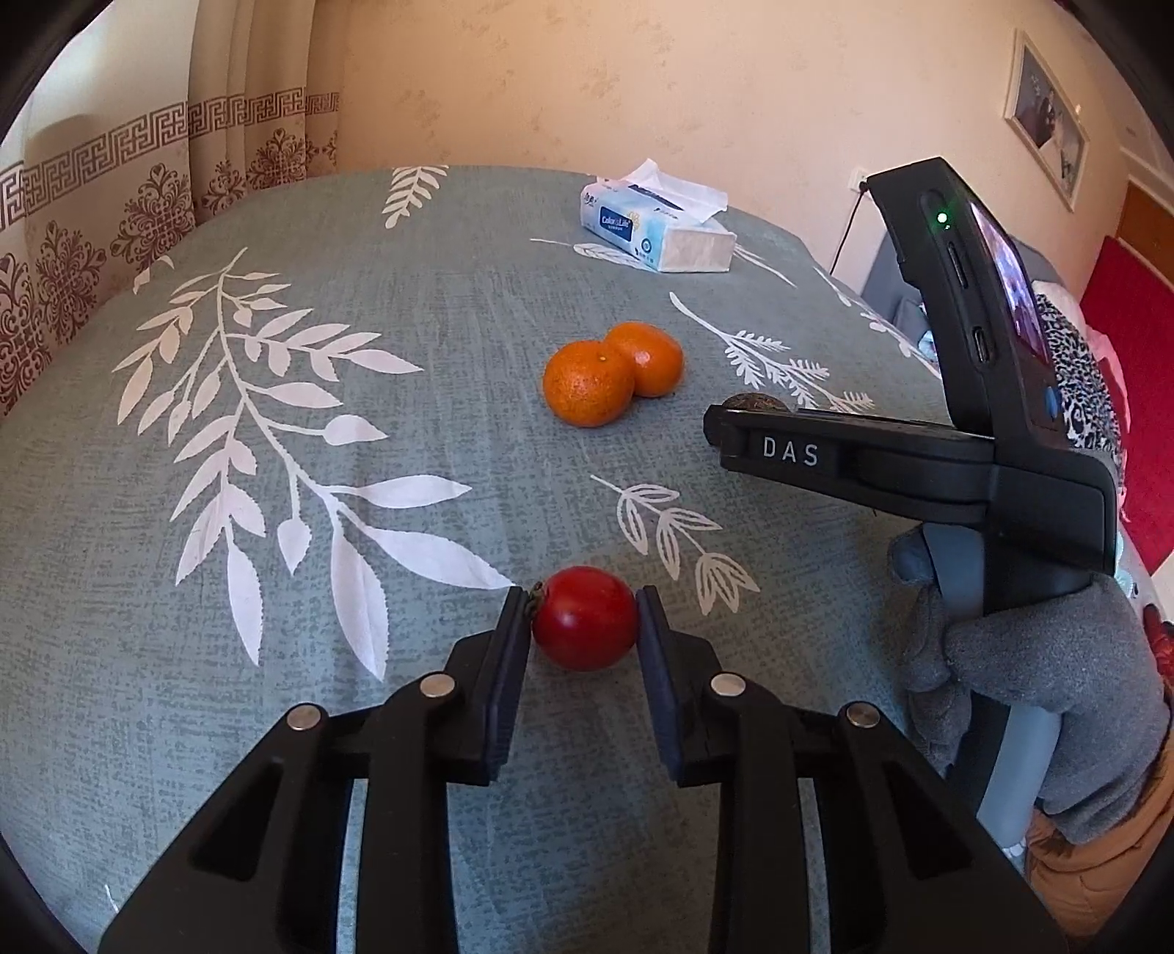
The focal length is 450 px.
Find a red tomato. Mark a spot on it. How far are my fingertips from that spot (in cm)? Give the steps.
Where the fingertips would meet: at (581, 603), depth ≈ 13.1 cm
Red tomato: at (585, 621), depth ≈ 10.7 cm
Forward = object depth - fingertip depth = 10.7 - 13.1 = -2.4 cm
Right of the fingertips ≈ 0.1 cm
Down from the fingertips ≈ -0.1 cm
Distance = sqrt(forward^2 + right^2 + down^2) = sqrt((-2.4)^2 + 0.1^2 + (-0.1)^2) = 2.4 cm
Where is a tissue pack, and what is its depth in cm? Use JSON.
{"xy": [637, 220], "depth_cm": 32.3}
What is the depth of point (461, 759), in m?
0.062
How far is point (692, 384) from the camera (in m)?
0.237
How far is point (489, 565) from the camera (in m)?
0.146
